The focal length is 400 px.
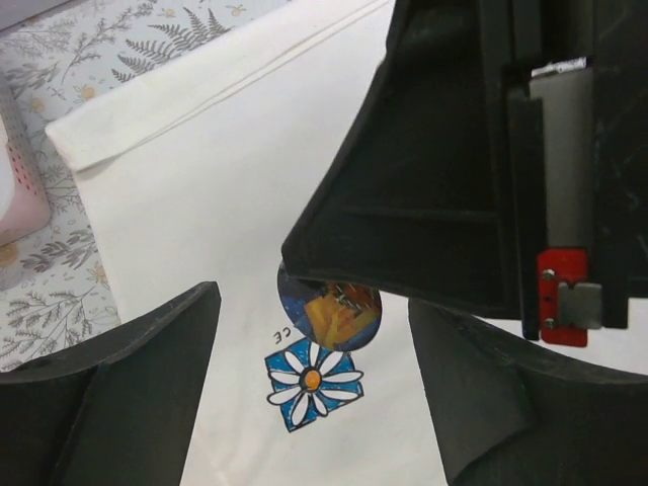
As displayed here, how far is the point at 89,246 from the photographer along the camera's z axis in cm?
38.9

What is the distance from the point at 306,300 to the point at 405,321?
230 millimetres

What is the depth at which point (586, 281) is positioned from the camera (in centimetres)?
7.1

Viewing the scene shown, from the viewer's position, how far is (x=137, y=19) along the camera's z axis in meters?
0.430

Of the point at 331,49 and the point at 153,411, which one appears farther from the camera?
the point at 331,49

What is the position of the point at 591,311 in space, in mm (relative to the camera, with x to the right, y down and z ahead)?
(50, 12, 71)

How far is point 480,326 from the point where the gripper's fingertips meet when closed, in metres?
0.065

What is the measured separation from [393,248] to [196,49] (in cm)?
40.1

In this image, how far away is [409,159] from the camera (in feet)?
0.329

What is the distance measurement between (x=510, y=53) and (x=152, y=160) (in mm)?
389

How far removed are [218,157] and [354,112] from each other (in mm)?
144

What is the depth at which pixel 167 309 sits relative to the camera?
11.5 cm

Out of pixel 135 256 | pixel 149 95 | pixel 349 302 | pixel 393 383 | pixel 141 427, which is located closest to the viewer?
pixel 141 427

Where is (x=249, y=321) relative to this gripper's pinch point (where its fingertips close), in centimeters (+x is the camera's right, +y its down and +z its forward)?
(-6.0, 5.1, 21.8)

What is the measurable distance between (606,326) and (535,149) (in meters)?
0.035

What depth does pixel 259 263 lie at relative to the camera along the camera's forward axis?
0.376 m

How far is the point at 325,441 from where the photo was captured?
13.63 inches

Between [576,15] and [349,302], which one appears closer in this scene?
[576,15]

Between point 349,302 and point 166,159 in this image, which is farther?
point 166,159

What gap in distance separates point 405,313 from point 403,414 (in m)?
0.088

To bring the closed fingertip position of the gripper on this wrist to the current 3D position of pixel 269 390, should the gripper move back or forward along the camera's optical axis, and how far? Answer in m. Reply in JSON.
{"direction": "forward", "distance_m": 0.205}

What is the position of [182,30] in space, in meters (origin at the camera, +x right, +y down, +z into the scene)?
(-0.144, -0.233, 0.425)

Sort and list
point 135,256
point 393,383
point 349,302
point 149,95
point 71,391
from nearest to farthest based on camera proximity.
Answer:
point 71,391 → point 349,302 → point 393,383 → point 135,256 → point 149,95

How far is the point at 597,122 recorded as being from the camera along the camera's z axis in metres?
0.061

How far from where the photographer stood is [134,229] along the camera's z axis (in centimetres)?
38.7

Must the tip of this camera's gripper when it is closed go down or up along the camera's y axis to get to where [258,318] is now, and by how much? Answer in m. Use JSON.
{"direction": "down", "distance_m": 0.048}

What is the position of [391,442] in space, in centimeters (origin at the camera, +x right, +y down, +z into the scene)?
(6.6, 17.1, 34.4)
